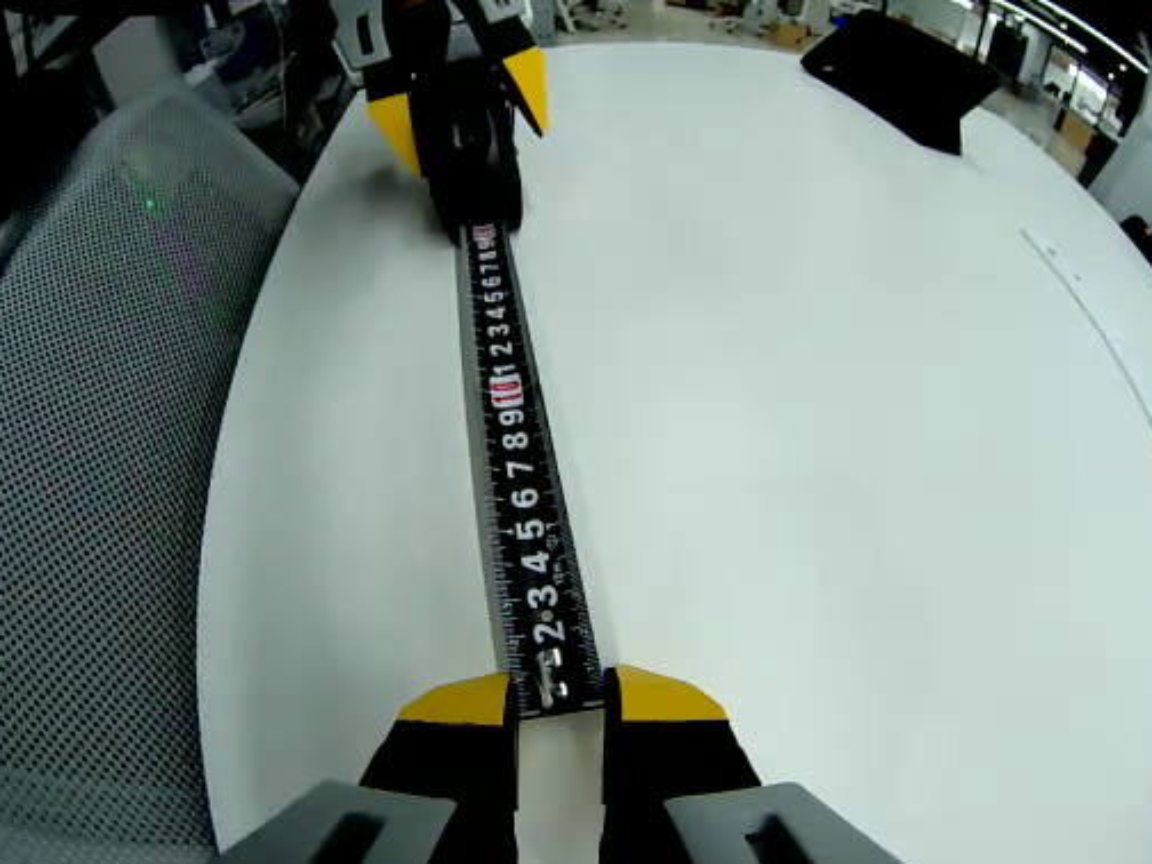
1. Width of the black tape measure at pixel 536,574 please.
2.5 centimetres.
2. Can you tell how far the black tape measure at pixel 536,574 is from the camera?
13.2 centimetres.
